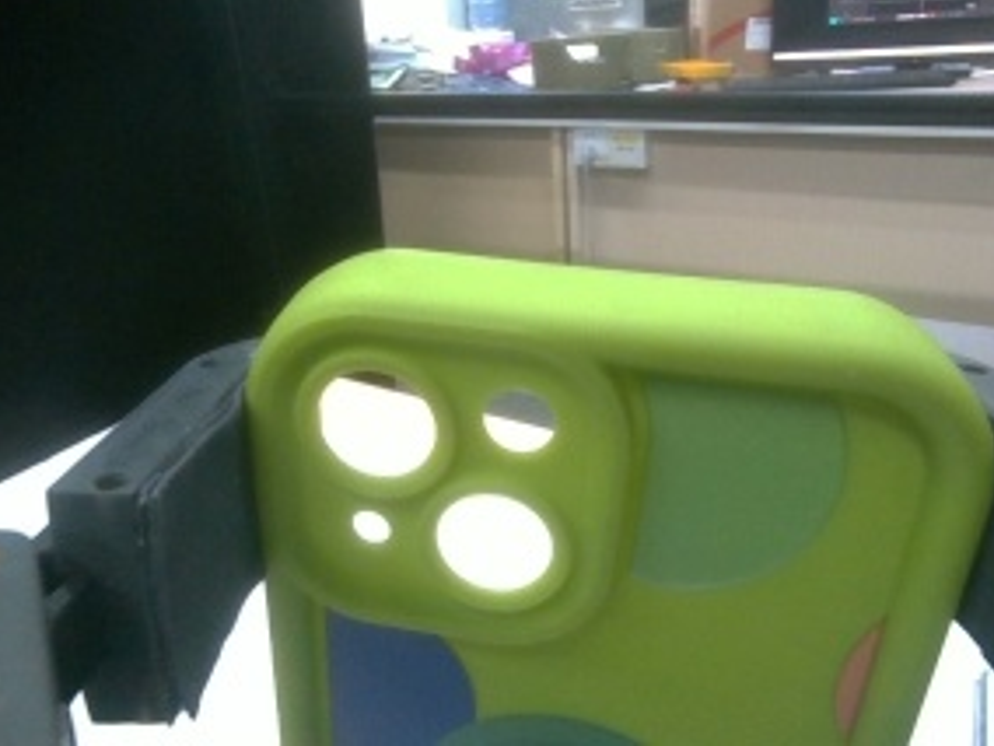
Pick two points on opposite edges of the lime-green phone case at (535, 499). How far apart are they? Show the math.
Physical size ≈ 7.7 cm
Opposite edges: (260, 499), (988, 499)
Apparent size = 988 - 260 = 728 px
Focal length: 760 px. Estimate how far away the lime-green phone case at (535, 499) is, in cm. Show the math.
Distance = focal length × physical size / apparent size = 760 × 7.7 / 728 = 8.0 cm
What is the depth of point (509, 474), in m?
0.08
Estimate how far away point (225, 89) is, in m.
1.43
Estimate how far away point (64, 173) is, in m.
1.24
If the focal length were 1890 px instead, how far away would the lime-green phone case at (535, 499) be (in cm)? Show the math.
Distance = focal length × physical size / apparent size = 1890 × 7.7 / 728 = 20.0 cm
